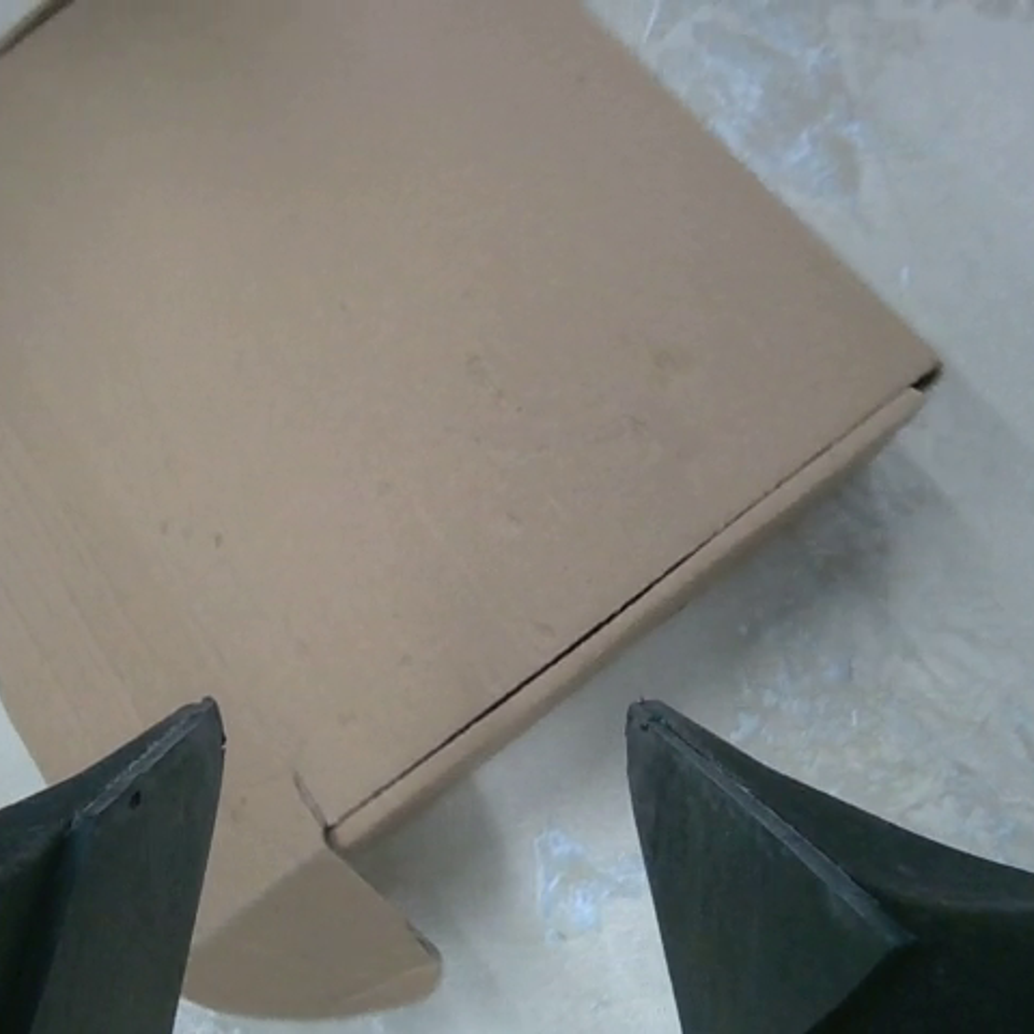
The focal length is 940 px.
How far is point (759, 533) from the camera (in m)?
0.22
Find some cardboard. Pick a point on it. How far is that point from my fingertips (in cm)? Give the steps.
Where the fingertips would meet: at (425, 695), depth ≈ 14.8 cm
Cardboard: at (347, 354), depth ≈ 24.6 cm
Ahead = object depth − fingertip depth = 24.6 − 14.8 = 9.8 cm
Right of the fingertips ≈ -2.2 cm
Down from the fingertips ≈ -7.2 cm
Total distance = √(ahead² + right² + down²) = √(9.8² + (-2.2)² + (-7.2)²) = 12.4 cm
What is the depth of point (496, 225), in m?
0.24
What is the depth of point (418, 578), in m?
0.23
